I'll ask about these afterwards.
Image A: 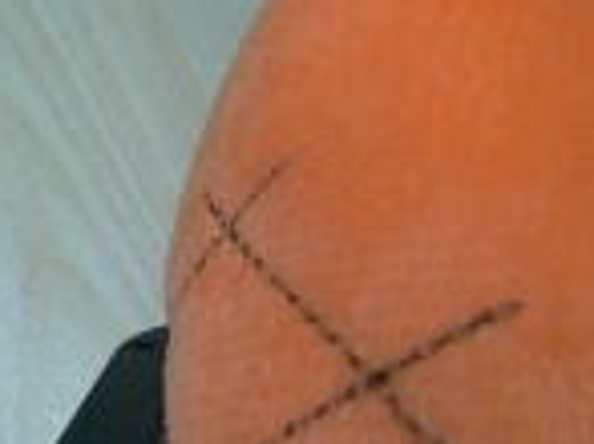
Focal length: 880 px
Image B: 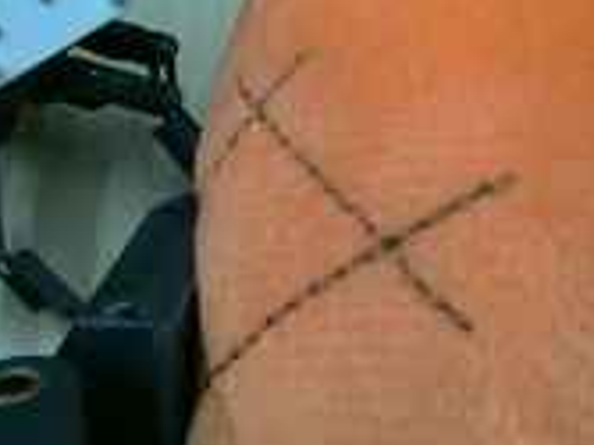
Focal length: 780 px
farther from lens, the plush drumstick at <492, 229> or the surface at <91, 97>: The surface at <91, 97>.
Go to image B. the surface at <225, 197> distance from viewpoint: 3.0 inches.
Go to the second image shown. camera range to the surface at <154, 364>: 2.9 inches.
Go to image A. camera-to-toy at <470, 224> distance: 2.5 inches.
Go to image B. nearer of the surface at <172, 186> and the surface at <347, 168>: The surface at <347, 168>.
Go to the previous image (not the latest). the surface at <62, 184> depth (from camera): 6.1 inches.
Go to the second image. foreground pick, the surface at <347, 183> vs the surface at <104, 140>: The surface at <347, 183>.
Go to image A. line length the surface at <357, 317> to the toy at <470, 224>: 0.4 inches.
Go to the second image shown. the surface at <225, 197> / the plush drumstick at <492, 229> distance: 1.1 inches.
